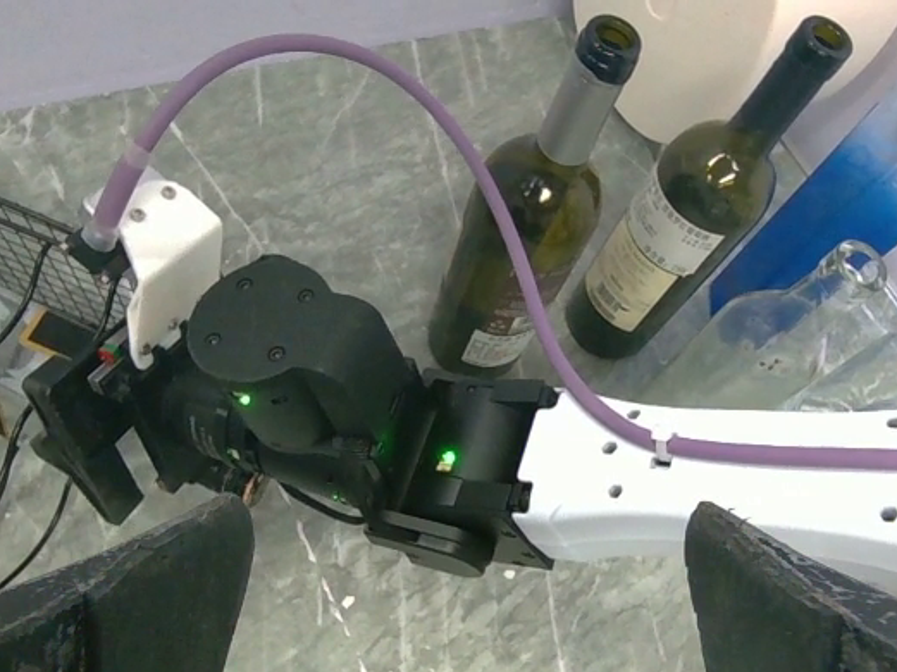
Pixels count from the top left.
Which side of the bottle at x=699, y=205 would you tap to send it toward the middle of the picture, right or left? Right
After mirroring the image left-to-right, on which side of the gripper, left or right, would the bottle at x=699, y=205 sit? Left
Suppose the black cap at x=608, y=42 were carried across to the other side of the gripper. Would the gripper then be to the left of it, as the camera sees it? No
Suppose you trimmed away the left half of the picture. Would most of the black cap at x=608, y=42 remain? Yes
